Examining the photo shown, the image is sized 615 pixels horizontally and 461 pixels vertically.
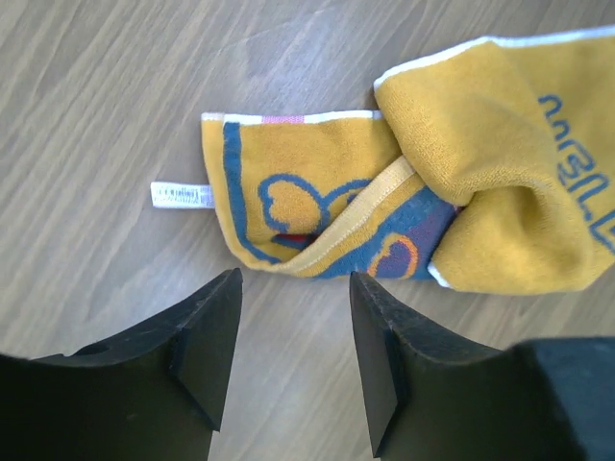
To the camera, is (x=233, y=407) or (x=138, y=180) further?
(x=233, y=407)

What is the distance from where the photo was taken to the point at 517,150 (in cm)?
22.1

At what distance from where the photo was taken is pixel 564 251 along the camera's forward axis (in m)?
0.23

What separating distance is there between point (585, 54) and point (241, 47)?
0.27 m

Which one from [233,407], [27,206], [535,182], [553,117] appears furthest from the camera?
[553,117]

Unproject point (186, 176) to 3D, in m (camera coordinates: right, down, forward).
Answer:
(-0.081, -0.039, 0.246)

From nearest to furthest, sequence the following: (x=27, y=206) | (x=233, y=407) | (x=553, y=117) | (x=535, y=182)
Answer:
(x=535, y=182)
(x=27, y=206)
(x=233, y=407)
(x=553, y=117)

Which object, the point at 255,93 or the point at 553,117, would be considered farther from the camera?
the point at 553,117

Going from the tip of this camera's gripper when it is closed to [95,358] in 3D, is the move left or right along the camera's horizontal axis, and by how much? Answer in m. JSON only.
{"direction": "left", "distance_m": 0.032}

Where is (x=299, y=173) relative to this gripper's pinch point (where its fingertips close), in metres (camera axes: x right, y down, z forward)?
(-0.001, -0.057, 0.098)

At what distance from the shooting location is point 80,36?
0.743ft

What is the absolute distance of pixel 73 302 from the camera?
0.24m

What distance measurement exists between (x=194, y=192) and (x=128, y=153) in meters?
0.05

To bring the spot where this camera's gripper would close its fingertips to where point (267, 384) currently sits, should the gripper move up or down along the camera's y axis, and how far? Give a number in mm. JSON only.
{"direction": "down", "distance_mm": 92}

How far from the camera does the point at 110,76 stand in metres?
0.23

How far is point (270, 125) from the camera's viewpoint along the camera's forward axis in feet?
0.81

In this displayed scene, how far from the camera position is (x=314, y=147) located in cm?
25.0

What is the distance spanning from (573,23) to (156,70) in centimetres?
30.9

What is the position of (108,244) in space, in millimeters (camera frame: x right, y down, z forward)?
(-131, 5, 242)

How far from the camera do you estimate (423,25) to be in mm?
264

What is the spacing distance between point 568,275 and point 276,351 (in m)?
0.20

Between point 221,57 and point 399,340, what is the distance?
0.747 ft

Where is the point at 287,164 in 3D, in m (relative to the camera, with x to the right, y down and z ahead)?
(-0.015, -0.047, 0.247)

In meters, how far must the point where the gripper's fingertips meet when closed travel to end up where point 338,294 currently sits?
0.13

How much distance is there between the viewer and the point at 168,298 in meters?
0.25

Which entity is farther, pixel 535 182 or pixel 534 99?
pixel 534 99

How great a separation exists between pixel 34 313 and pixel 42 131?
115 millimetres
